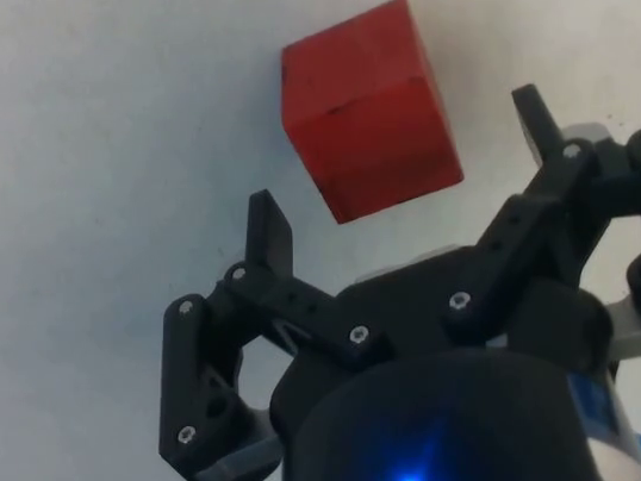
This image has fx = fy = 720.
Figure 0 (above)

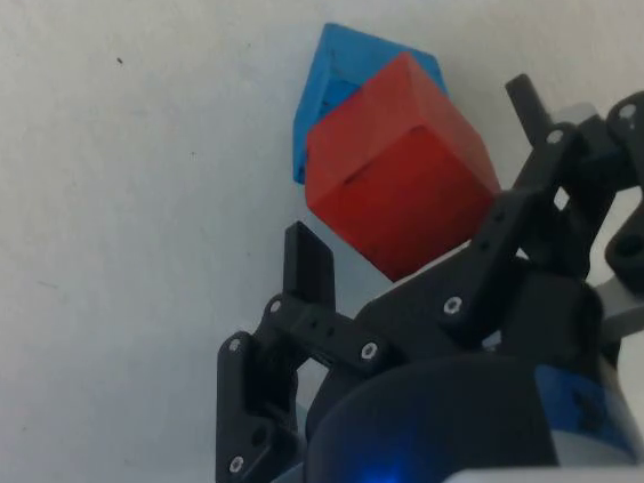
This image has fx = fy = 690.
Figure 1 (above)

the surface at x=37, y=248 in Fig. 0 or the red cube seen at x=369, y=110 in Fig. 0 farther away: surface at x=37, y=248 in Fig. 0
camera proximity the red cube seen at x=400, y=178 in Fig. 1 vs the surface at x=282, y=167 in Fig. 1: red cube seen at x=400, y=178 in Fig. 1
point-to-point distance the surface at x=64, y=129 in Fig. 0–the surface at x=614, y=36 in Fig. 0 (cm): 21
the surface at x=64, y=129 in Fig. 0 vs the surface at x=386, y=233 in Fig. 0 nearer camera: surface at x=64, y=129 in Fig. 0
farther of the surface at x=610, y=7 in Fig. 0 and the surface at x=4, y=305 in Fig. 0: surface at x=4, y=305 in Fig. 0
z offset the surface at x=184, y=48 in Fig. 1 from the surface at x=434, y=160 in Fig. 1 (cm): 8
